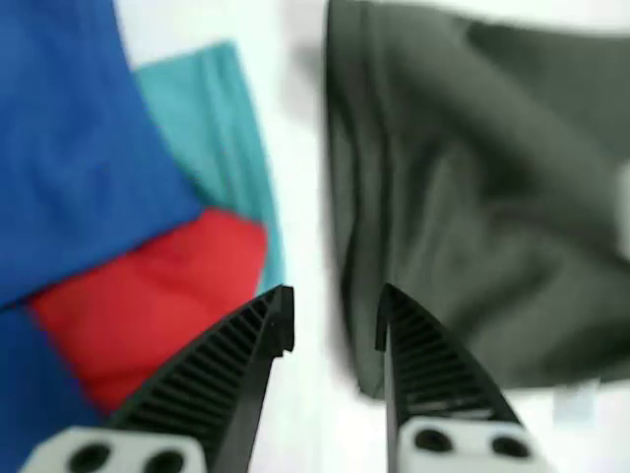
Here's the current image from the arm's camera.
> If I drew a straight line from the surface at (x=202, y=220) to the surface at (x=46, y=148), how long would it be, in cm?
5.8 centimetres.
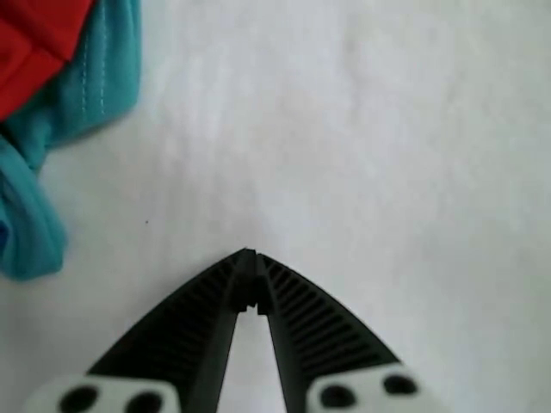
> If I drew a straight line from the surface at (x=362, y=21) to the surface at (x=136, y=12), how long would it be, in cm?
7.1 centimetres.
